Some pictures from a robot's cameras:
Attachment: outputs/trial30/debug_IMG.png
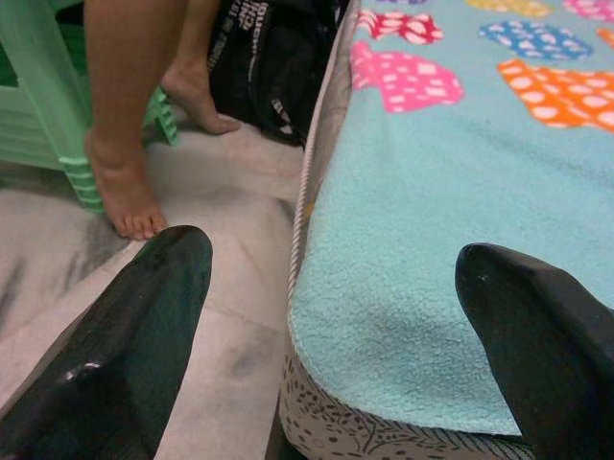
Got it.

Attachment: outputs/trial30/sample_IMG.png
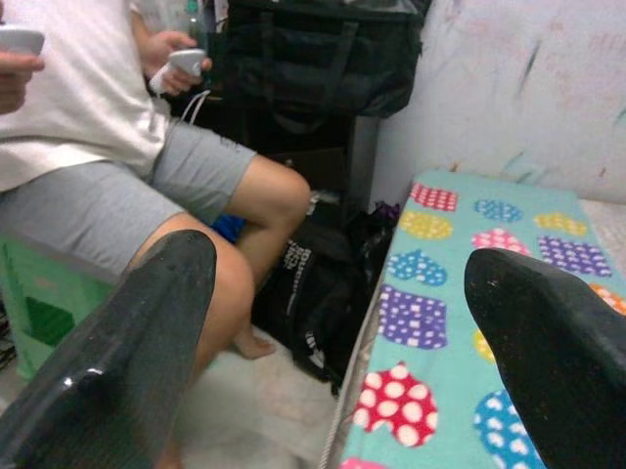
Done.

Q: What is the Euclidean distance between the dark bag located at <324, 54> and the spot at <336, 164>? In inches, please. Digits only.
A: 10.5
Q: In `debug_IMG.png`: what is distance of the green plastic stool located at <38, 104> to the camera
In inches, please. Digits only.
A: 26.2
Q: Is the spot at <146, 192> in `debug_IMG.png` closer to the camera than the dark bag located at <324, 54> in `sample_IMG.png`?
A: Yes
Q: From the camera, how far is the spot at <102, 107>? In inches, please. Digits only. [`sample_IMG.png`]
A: 25.1
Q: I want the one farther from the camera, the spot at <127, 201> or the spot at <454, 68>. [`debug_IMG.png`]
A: spot at <127, 201>
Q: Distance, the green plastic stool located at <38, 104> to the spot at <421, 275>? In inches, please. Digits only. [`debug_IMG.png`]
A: 29.2
